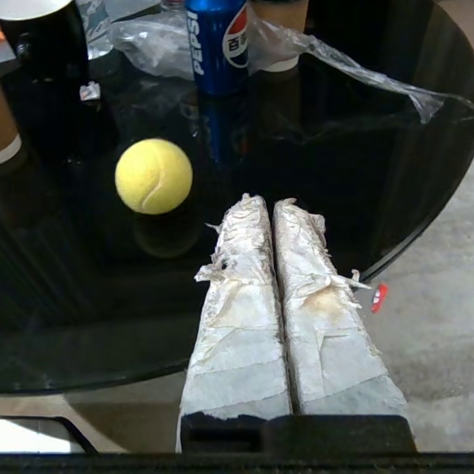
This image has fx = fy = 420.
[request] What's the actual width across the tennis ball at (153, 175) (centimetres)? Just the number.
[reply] 6.4
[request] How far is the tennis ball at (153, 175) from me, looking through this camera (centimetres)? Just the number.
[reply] 34.3
